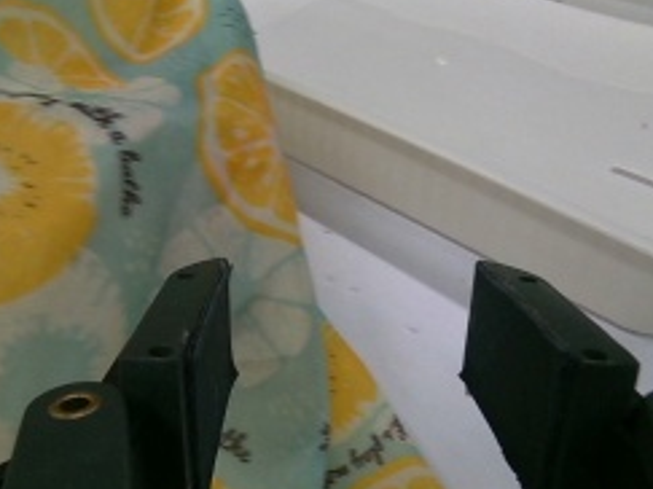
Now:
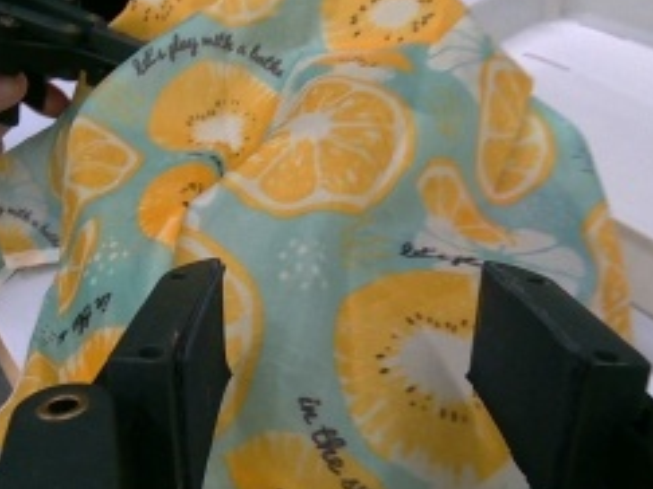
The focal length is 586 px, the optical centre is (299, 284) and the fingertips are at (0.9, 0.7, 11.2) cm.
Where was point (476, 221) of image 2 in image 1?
[94, 74]
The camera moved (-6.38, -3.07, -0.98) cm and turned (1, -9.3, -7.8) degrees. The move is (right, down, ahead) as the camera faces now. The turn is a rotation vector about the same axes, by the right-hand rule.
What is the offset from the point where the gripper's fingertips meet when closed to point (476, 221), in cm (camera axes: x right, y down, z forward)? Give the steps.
Match in image 1: (94, 74)
Lens distortion: small
With the camera's turn undone = (94, 74) rotated by (-1, 9.3, 7.8) degrees = (224, 75)
Disparity in x = 224 - 476 = -252 px
Pixels from centre = 224 - 299 = -75 px
Depth = (focal length · move right - pixels from centre · move ahead) / disparity = (586 · (-6.38) - (-75) · (-0.98)) / (-252) = (-3738.68 - 73.5) / (-252) = -3812.18 / (-252) = 15.1 cm
Right of the camera = (x - centre x) · depth / focal length = (476 - 299) · 15.1 / 586 = 4.6 cm
Down from the camera = (y - centre y) · depth / focal length = (221 - 284) · 15.1 / 586 = -1.6 cm
From the fingertips = (right, down, depth) - fingertips = (4.6, -1.6, 15.1) - (0.9, 0.7, 11.2) = (3.7, -2.3, 3.9) cm
Would closing now pinch that exact spot? no
